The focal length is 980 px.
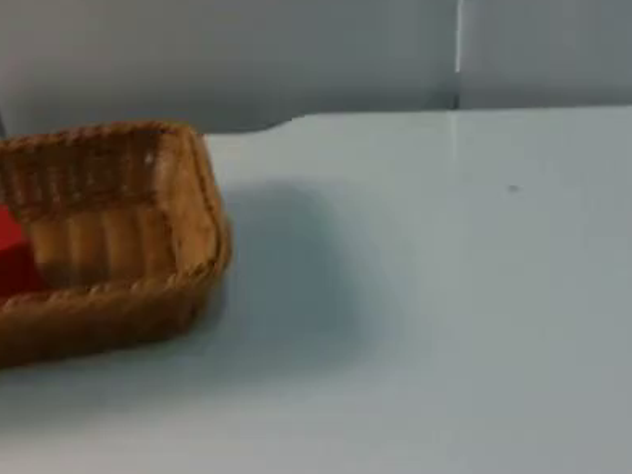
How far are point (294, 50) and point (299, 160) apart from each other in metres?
0.108

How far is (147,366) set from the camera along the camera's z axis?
0.593 metres

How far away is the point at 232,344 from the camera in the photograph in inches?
23.81

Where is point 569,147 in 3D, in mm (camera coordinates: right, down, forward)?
(195, -69, 764)

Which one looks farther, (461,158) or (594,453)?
(461,158)

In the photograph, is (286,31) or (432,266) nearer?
(432,266)

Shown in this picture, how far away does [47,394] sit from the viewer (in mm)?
578

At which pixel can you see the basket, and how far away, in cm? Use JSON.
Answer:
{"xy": [29, 328], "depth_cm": 57.4}

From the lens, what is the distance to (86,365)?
596mm

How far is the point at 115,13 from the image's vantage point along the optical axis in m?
0.810

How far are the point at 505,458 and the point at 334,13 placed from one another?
16.26 inches

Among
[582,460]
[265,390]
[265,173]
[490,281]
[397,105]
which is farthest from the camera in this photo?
[397,105]

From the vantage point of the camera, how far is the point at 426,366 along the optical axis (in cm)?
58.2

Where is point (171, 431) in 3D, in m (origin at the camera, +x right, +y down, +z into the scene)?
(-0.082, 0.110, 0.550)

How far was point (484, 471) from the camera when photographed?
51.8cm

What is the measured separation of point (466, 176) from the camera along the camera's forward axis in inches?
29.08

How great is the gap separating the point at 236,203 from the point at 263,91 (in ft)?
0.519

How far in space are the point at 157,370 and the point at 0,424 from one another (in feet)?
0.307
